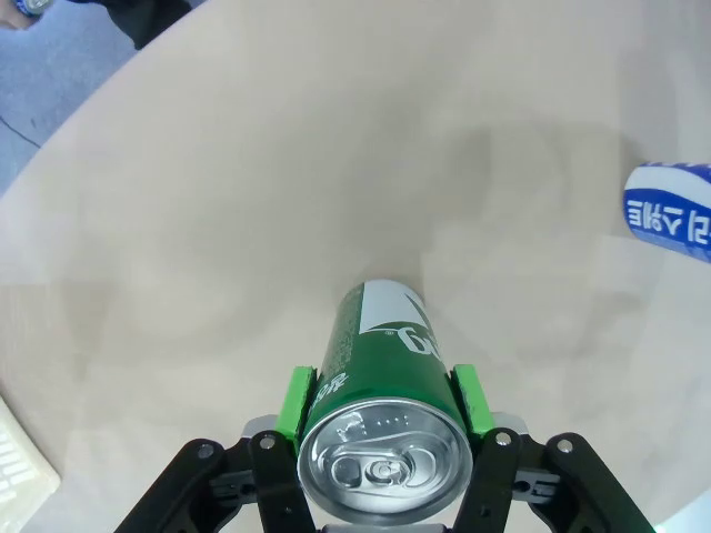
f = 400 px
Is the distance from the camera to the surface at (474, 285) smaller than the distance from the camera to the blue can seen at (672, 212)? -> No.
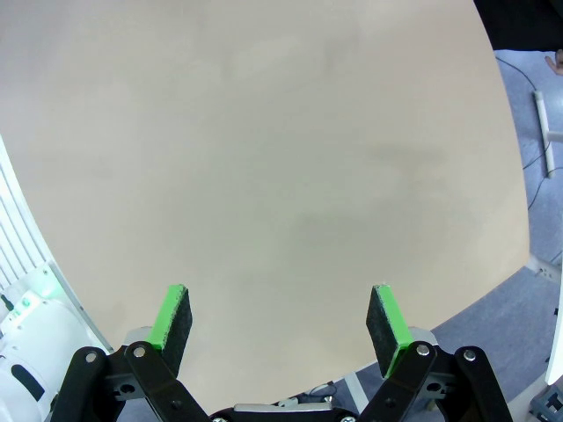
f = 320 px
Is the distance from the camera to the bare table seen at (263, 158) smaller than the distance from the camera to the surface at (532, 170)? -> Yes.
